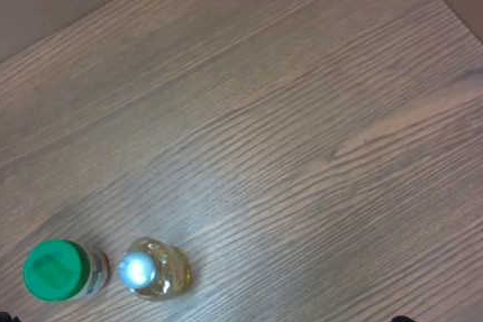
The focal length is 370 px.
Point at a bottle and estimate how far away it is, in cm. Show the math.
Position in the image: (64, 268)
Edges: (24, 269), (107, 269)
Apparent size = 107 - 24 = 83 px
True size ≈ 9.3 cm
Depth = focal length × true size / apparent size = 370 × 9.3 / 83 = 41.5 cm
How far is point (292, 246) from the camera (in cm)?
45.5
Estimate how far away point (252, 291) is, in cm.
44.8
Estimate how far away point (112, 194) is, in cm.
48.7
